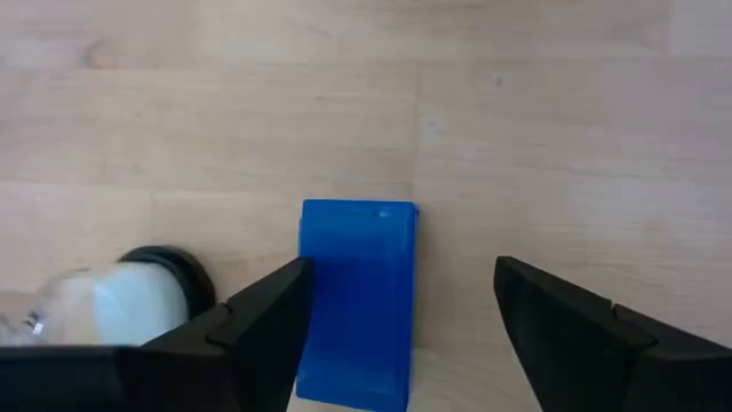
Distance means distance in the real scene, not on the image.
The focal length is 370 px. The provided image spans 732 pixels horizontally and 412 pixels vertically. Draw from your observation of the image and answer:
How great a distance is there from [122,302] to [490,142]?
0.414 ft

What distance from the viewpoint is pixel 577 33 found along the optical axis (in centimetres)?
11.3

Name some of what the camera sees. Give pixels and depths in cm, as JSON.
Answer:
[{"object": "small sand timer", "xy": [138, 291], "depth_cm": 11.7}, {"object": "blue block", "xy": [357, 299], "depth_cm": 10.4}, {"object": "table", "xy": [549, 115], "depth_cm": 11.4}]

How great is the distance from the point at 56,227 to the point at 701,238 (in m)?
0.234

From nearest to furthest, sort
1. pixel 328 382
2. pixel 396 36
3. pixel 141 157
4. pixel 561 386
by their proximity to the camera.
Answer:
pixel 561 386, pixel 328 382, pixel 396 36, pixel 141 157

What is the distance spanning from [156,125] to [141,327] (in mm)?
78

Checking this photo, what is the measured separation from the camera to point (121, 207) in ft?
0.487

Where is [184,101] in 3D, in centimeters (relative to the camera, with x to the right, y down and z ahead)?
(-7.1, -4.2, 14.3)

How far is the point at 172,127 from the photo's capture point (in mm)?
144

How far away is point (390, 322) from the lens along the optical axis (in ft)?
0.334

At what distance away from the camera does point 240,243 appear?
137mm

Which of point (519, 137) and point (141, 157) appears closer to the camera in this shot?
point (519, 137)

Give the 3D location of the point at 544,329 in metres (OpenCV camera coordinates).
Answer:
(0.039, 0.027, 0.082)

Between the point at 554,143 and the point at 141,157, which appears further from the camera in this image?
the point at 141,157

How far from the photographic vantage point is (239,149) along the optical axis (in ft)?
0.450

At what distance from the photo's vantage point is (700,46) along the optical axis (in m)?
0.105

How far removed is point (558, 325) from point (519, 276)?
0.055 ft

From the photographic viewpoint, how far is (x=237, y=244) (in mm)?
137
